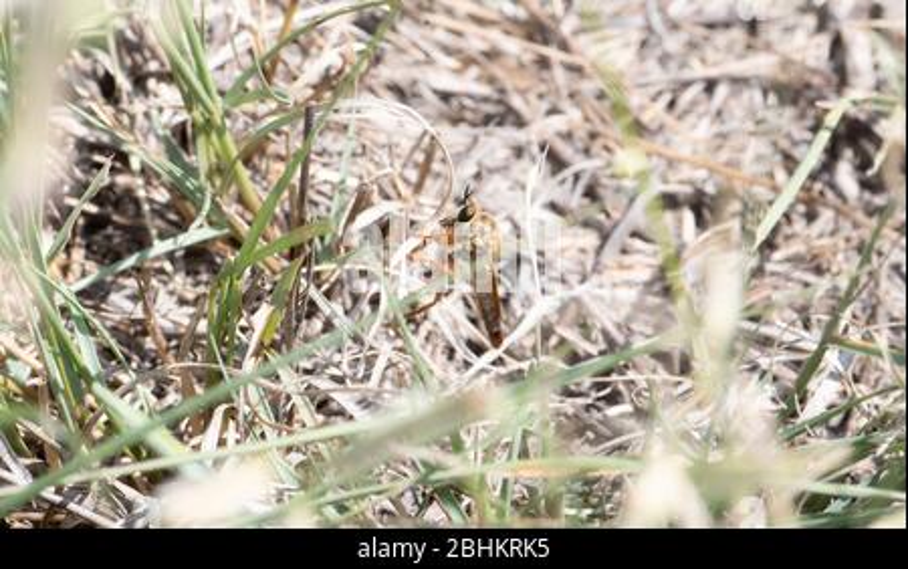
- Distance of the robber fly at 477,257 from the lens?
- ~246 mm.
